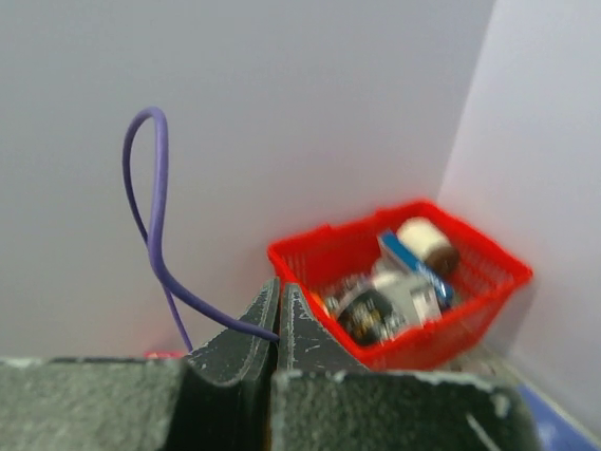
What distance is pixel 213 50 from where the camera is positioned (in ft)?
1.901

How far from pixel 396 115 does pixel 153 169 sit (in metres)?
0.476

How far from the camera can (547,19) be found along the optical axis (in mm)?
726

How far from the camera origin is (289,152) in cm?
74.2

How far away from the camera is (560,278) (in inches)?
31.63

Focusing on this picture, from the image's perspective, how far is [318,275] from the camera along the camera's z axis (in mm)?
931

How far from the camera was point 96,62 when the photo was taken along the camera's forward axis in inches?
20.20

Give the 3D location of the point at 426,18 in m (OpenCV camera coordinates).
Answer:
(0.221, -0.364, 0.735)

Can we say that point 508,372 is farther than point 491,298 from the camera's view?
Yes

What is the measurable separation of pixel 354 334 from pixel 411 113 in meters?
0.456

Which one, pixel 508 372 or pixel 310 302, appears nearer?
pixel 310 302

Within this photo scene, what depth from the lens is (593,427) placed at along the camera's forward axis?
0.808 m

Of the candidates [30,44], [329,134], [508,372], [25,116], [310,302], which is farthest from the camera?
[508,372]

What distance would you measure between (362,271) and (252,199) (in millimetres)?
383

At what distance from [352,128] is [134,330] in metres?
0.560

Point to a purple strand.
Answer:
[154,232]

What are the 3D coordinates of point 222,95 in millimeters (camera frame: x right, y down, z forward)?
(-116, -193, 621)

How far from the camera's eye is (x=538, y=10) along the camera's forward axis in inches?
28.91
